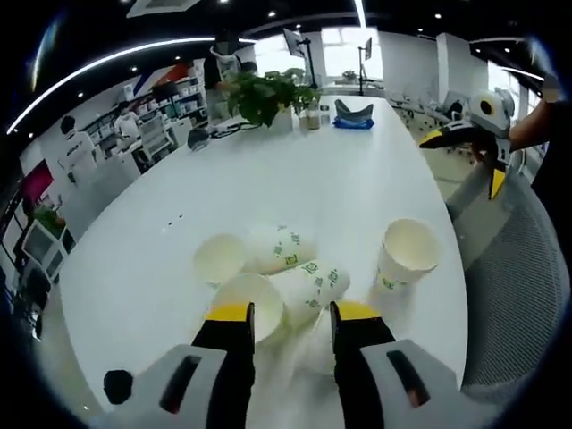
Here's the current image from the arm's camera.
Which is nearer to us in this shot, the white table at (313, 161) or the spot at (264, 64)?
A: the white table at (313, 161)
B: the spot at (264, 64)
A
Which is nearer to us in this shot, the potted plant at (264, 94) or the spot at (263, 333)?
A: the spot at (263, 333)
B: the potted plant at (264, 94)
A
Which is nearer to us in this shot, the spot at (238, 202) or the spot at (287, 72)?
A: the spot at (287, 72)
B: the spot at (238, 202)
B
